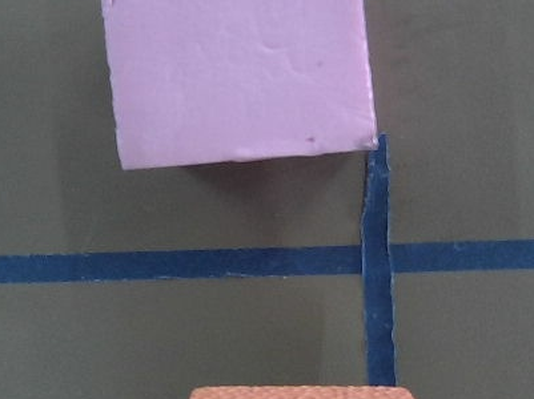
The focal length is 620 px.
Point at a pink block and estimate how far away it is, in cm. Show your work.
Position in the image: (237, 49)
Opposite edges: (107, 48), (364, 20)
Span in the image = √((364 − 107)² + (48 − 20)²) = 259 px
Actual span ≈ 6.0 cm
Distance = focal length × actual span ÷ span in the image = 620 × 6.0 ÷ 259 = 14.4 cm
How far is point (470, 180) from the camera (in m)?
0.20
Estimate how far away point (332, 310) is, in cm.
20.4
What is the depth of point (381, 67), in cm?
20.0
